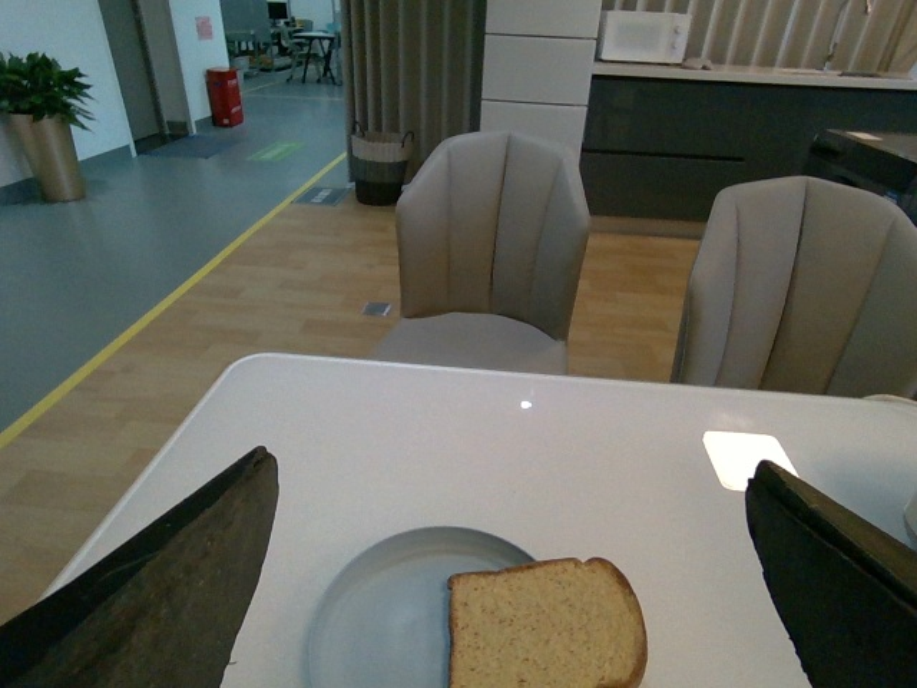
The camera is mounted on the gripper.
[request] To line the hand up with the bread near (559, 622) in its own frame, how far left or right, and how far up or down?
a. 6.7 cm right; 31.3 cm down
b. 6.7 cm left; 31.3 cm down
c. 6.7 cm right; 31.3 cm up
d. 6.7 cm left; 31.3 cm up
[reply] a
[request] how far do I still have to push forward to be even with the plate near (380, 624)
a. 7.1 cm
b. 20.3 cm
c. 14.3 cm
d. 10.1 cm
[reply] b
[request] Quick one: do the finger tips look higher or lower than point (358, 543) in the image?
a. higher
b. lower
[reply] a
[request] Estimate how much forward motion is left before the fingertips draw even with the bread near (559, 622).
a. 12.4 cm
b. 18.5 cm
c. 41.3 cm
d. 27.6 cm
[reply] b
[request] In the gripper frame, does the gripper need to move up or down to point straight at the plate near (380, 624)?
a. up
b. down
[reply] b
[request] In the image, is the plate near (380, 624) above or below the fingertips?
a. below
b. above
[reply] a
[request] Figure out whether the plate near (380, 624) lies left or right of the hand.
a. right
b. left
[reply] b
